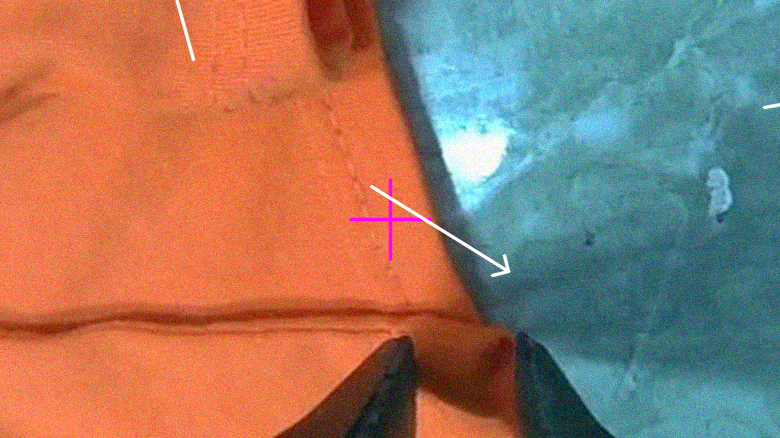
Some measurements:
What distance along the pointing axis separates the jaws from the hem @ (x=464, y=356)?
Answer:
5 mm
